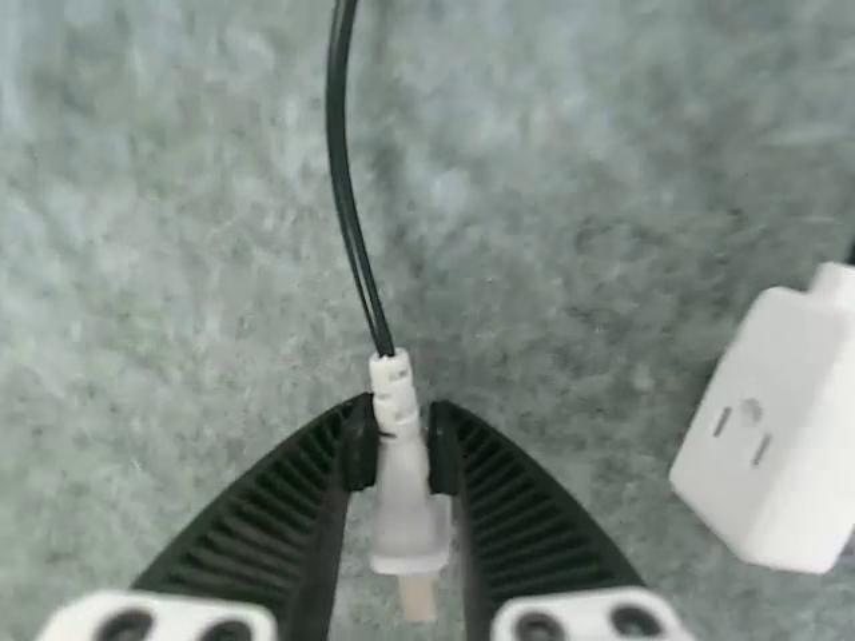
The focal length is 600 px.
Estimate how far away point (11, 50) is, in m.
0.107
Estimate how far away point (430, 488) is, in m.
0.118
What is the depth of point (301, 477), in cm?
10.1
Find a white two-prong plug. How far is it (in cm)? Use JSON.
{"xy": [405, 514], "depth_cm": 12.1}
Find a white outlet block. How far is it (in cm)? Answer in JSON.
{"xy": [774, 456], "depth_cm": 11.0}
